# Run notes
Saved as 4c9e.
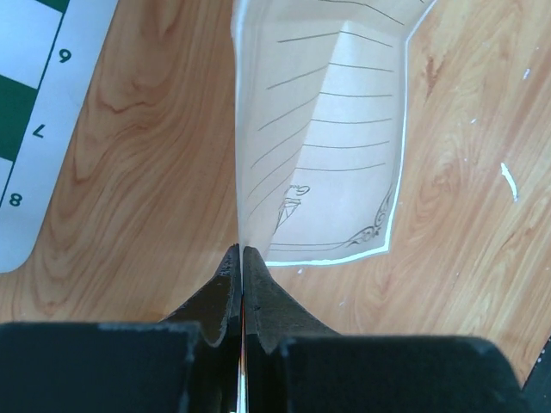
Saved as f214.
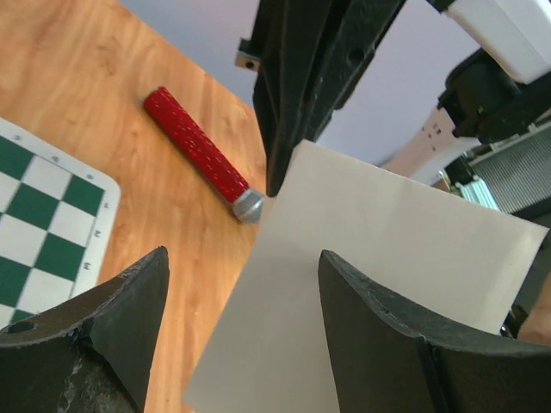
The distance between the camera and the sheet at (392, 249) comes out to 14.9 cm.
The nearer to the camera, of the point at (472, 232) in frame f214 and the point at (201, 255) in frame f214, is the point at (472, 232) in frame f214.
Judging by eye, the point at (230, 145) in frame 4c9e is 20.5 cm from the camera.
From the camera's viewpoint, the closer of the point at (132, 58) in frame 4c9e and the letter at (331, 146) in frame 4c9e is the point at (132, 58) in frame 4c9e.
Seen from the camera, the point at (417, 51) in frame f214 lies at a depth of 79.8 cm.
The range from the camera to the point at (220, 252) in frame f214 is 48.7 cm.
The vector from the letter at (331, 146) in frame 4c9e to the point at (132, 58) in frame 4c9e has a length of 11.6 cm.
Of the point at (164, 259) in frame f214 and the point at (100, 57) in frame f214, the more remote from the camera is the point at (100, 57) in frame f214.
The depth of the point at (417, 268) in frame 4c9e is 26.5 cm.
